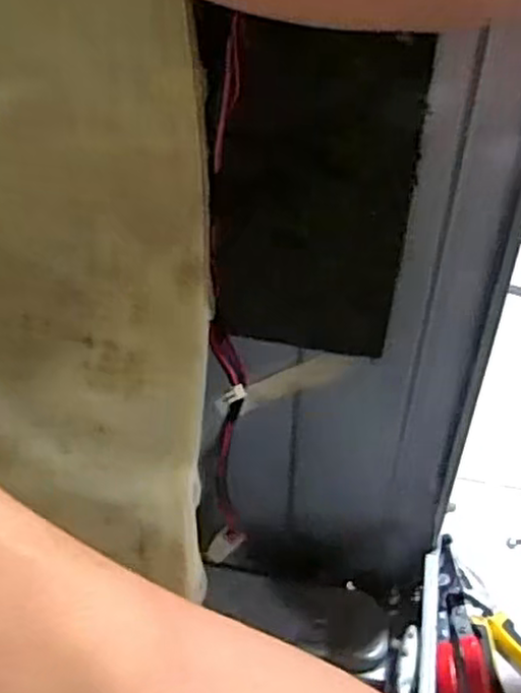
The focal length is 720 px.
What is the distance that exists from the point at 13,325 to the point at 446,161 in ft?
0.821

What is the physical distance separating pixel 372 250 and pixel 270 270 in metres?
0.064

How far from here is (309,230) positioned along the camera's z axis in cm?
44.0

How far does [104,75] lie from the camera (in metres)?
0.383

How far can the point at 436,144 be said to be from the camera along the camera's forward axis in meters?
0.400

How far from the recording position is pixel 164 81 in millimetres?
377

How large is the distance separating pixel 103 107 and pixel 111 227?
57mm

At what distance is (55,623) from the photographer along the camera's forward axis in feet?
0.527

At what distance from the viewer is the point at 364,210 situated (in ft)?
1.410

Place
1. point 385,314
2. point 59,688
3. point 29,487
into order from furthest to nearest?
point 385,314
point 29,487
point 59,688

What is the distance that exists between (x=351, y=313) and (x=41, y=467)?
0.210 metres

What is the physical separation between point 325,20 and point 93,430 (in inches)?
8.44

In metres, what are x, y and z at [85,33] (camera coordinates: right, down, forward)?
(-0.080, -0.145, 0.378)

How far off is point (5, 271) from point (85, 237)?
0.160ft

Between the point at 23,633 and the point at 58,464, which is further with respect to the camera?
the point at 58,464

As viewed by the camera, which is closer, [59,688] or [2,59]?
[59,688]

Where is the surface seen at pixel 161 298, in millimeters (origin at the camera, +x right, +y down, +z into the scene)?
(-50, -22, 387)

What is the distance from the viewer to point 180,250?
38.7 cm

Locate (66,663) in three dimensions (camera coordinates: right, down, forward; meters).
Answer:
(-0.043, 0.071, 0.154)

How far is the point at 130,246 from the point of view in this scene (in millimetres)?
393

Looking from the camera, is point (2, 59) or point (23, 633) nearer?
point (23, 633)

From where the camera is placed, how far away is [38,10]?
0.379 meters

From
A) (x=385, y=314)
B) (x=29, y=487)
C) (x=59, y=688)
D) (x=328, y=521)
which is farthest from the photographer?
(x=328, y=521)
